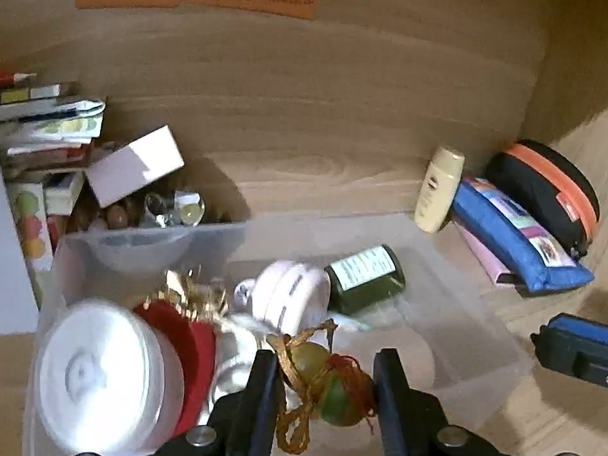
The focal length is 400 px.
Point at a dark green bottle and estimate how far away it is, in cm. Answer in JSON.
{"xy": [370, 275], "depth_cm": 28.7}
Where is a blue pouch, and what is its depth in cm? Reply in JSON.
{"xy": [488, 214], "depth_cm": 40.2}
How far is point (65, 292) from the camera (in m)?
0.20
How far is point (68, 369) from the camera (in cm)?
12.9
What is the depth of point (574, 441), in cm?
24.0
